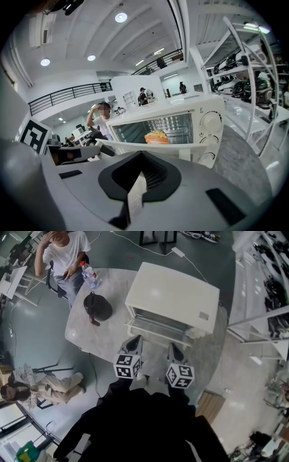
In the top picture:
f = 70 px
(1) need distance the lit oven at pixel (181,121) to point (202,139)
Round it.
Solution: Close to 10 in.
(2) need distance point (117,138) to point (86,149)
Round it.
Solution: Close to 7 in.
(3) need distance point (181,67) to point (154,92)
Round it.
Solution: Close to 105 in.
(4) need distance point (134,103) to point (159,121)
Round it.
Solution: Close to 155 in.
